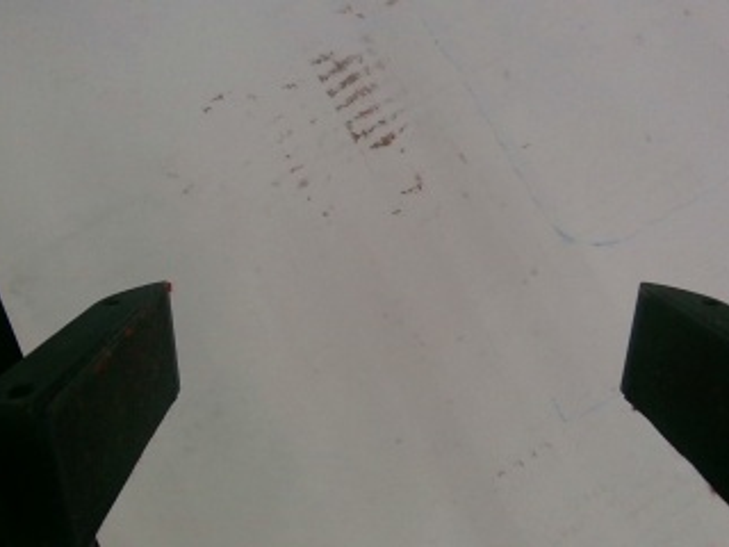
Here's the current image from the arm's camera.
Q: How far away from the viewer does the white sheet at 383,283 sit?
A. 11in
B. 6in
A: A
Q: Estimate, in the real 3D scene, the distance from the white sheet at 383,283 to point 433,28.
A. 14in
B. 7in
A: B
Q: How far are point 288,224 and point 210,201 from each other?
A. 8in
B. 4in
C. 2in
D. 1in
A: C
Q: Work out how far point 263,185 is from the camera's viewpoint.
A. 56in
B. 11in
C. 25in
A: B
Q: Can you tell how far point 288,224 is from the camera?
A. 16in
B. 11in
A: B
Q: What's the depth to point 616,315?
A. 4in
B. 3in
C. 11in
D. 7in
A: C
